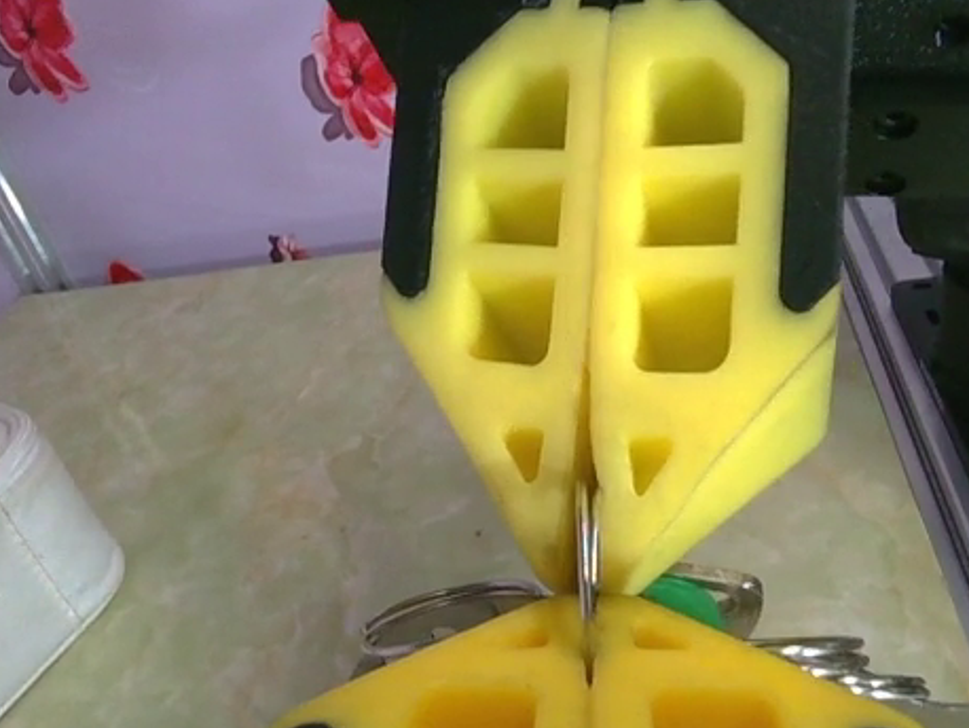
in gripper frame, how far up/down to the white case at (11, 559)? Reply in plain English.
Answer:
Move the gripper 17.9 centimeters down.
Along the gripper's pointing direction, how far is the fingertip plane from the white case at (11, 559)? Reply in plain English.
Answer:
17.9 centimeters from the fingertips.
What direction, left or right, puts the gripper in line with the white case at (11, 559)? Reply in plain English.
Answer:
For the white case at (11, 559), it's left.
